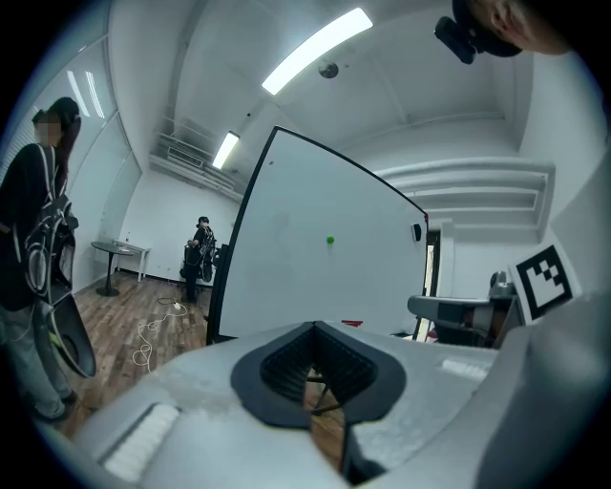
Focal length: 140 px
- For this image, is the camera closer to the spot at (381,251) or not, when compared with the magnet @ (329,240)? Format: JSON
- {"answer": false}
- For this image, is the camera closer to the spot at (291,115) or not, when compared with the spot at (394,238)? Format: JSON
- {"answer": false}
- For this image, is the camera closer to the spot at (247,266) or not, when compared with the spot at (258,142)? Format: JSON
- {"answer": true}
- For this image, is the camera closer to the spot at (368,244) or not, when compared with the spot at (248,223)? Format: JSON
- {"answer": false}
